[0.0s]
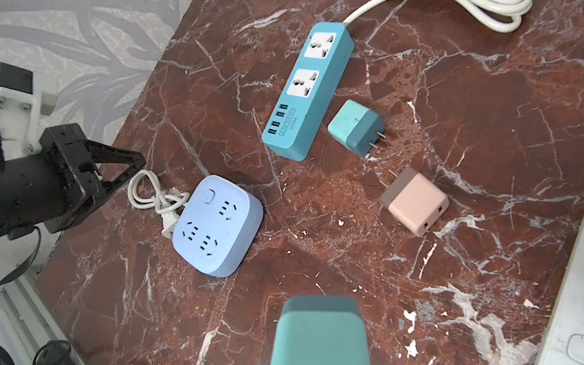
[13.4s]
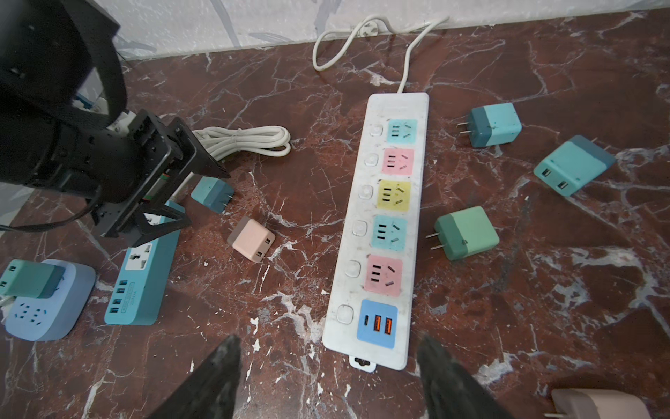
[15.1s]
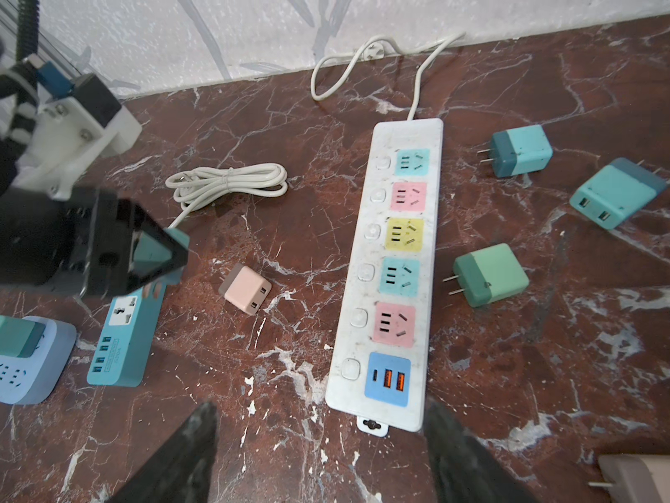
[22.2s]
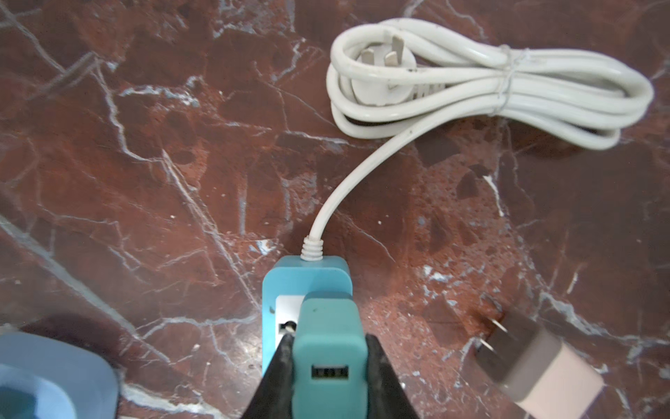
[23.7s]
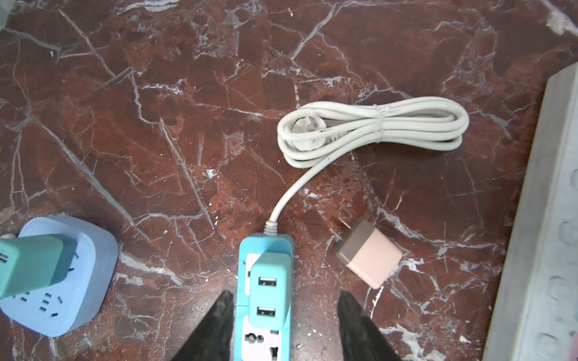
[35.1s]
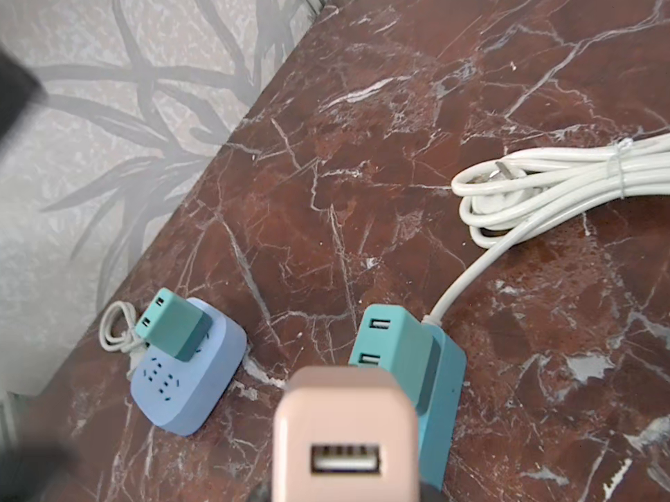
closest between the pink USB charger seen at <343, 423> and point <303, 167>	the pink USB charger seen at <343, 423>
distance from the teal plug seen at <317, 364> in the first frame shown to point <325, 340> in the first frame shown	0.9 centimetres
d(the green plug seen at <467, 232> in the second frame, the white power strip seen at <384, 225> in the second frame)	8.1 centimetres
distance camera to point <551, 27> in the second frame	33.7 centimetres
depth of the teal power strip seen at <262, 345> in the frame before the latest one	18.4 centimetres
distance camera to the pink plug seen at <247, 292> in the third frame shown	30.6 centimetres
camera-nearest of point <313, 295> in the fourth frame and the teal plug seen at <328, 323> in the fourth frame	the teal plug seen at <328, 323> in the fourth frame
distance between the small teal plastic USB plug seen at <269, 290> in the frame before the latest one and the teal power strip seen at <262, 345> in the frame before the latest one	7.6 centimetres
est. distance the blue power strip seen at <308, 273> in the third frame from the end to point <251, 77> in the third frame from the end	12.7 centimetres
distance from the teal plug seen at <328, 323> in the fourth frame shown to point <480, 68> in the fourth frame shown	14.3 centimetres
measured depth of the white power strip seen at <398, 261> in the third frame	27.6 centimetres
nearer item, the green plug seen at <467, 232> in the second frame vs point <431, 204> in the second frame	the green plug seen at <467, 232> in the second frame
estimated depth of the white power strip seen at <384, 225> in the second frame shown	25.7 centimetres
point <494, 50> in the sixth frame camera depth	42.8 centimetres
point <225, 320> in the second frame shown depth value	29.0 centimetres
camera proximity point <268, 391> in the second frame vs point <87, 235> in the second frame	point <268, 391> in the second frame
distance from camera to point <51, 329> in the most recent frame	66.9 centimetres
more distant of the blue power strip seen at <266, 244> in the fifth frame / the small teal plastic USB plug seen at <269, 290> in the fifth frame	the blue power strip
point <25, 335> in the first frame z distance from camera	56.6 centimetres
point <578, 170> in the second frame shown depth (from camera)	23.4 centimetres
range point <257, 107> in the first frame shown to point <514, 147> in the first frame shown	31.7 centimetres
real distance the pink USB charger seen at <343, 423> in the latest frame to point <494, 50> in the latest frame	42.6 centimetres
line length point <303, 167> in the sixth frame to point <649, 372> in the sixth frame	37.2 centimetres
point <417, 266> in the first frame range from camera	29.8 centimetres
